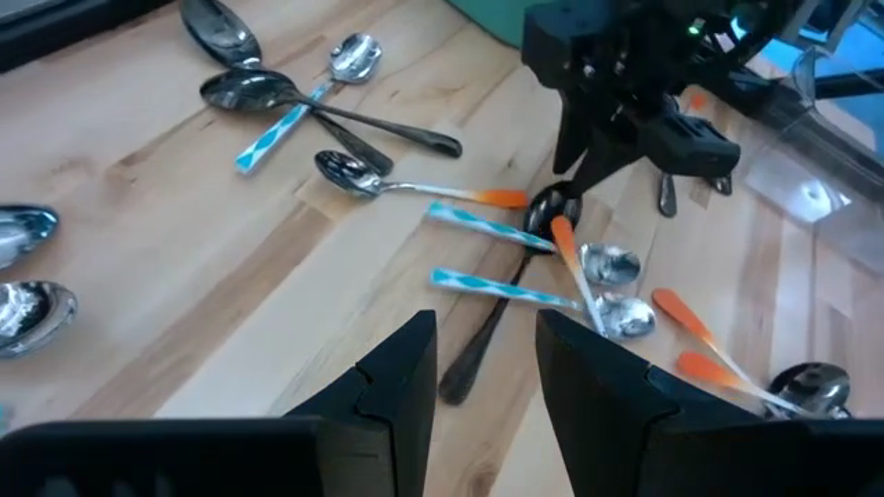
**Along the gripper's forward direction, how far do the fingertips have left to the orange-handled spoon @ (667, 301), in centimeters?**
Something like 24.0 centimeters.

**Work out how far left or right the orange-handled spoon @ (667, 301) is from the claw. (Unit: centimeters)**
Approximately 17.4 centimeters to the right.

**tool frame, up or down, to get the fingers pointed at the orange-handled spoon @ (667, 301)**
You'd move down.

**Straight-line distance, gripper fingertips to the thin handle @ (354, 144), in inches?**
Approximately 10.7 inches.

